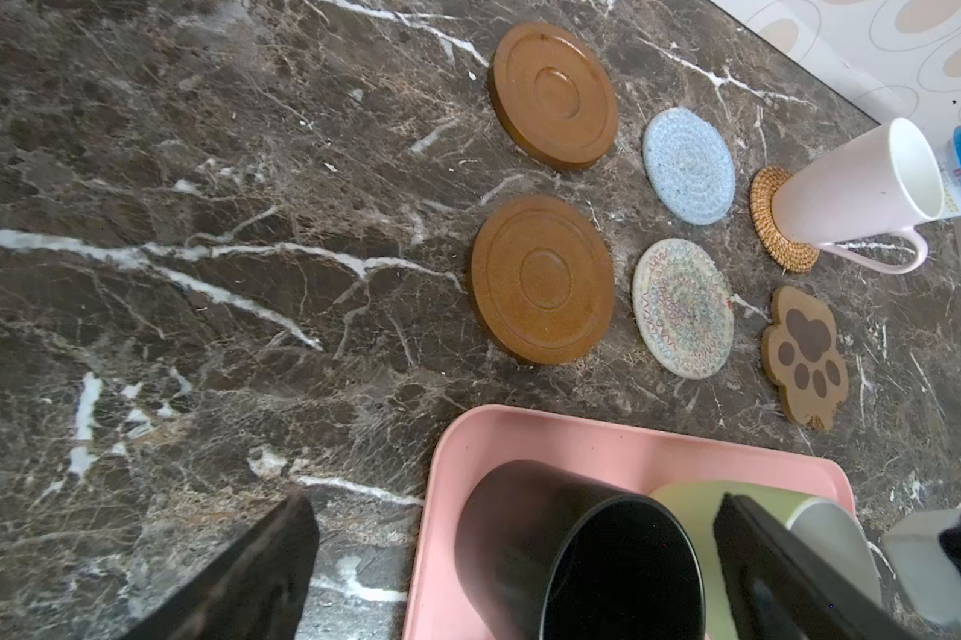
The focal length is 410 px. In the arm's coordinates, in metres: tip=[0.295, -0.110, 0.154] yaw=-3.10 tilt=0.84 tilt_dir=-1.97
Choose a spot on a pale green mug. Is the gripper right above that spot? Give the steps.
Pale green mug: at (677, 495)
Where the gripper would land: (402, 457)
Error right in the image ≈ 0.168 m
Error up in the image ≈ -0.027 m
Image right, in the arm's axes = (cos(yaw), sin(yaw)) = (cos(-3.10), sin(-3.10)) = (-0.999, -0.042)
Image up, in the arm's axes = (-sin(yaw), cos(yaw)) = (0.042, -0.999)
Move = error right × image right + error up × image up = 0.168 × (-0.999, -0.042) + (-0.027) × (0.042, -0.999) = (-0.169, 0.020) m
New position = tip + move = (0.295, -0.110) + (-0.169, 0.020) = (0.126, -0.090) m
Length of the move = √((-0.169)² + 0.020²) = 0.170 m
Lined up (within 0.02 m)? 0.170 ≥ 0.02, so no
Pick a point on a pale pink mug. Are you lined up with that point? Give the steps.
Pale pink mug: at (870, 188)
Where the gripper would land: (402, 457)
Error right in the image ≈ 0.332 m
Error up in the image ≈ 0.179 m
Image right, in the arm's axes = (cos(yaw), sin(yaw)) = (cos(-3.10), sin(-3.10)) = (-0.999, -0.042)
Image up, in the arm's axes = (-sin(yaw), cos(yaw)) = (0.042, -0.999)
Move = error right × image right + error up × image up = 0.332 × (-0.999, -0.042) + 0.179 × (0.042, -0.999) = (-0.324, -0.193) m
New position = tip + move = (0.295, -0.110) + (-0.324, -0.193) = (-0.029, -0.303) m
Length of the move = √((-0.324)² + (-0.193)²) = 0.377 m
Lined up (within 0.02 m)? 0.377 ≥ 0.02, so no
